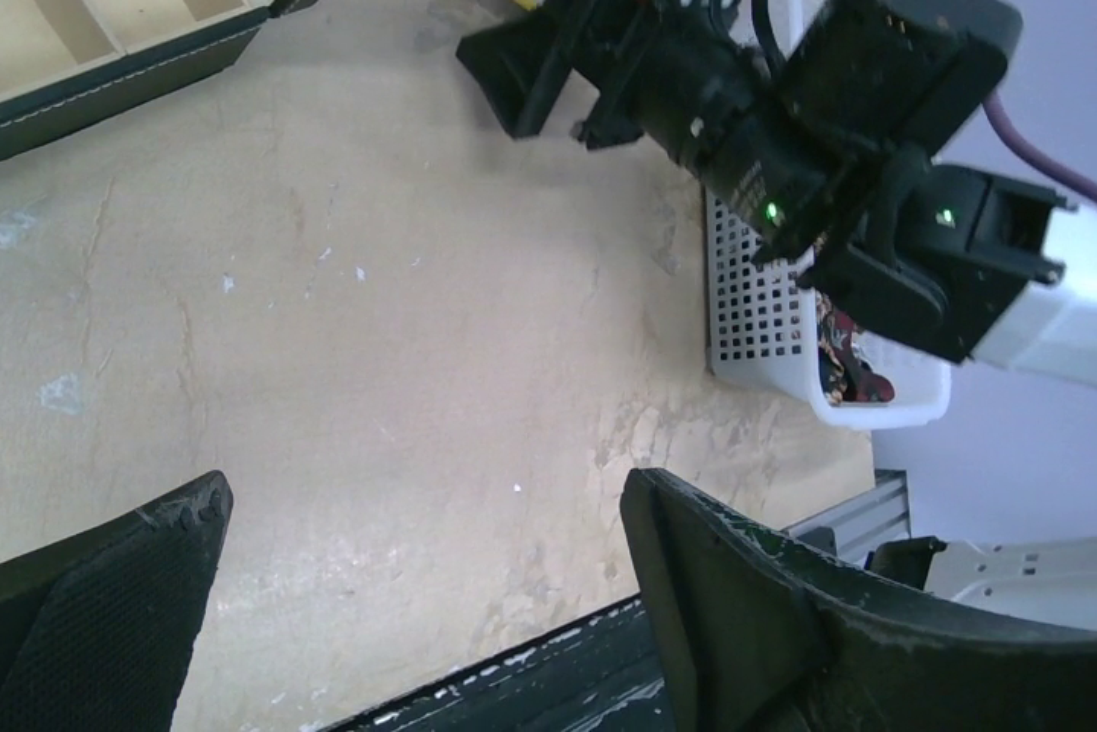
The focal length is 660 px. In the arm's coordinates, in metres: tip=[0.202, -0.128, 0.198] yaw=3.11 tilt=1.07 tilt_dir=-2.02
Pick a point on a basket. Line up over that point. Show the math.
Basket: at (761, 308)
Going straight down, the gripper lands at: (205, 458)
Gap right in the picture ≈ 0.377 m
Gap up in the picture ≈ 0.108 m
Picture right, in the arm's axes = (cos(yaw), sin(yaw)) = (cos(3.11), sin(3.11)) = (-1.000, 0.032)
Picture up, in the arm's axes = (-sin(yaw), cos(yaw)) = (-0.032, -1.000)
Move = gap right × picture right + gap up × picture up = 0.377 × (-1.000, 0.032) + 0.108 × (-0.032, -1.000) = (-0.380, -0.096) m
Goal = tip + move = (0.202, -0.128) + (-0.380, -0.096) = (-0.178, -0.224) m
Distance to move = √((-0.380)² + (-0.096)²) = 0.392 m
Lined up to begin with (within 0.02 m)? 0.392 ≥ 0.02, so no
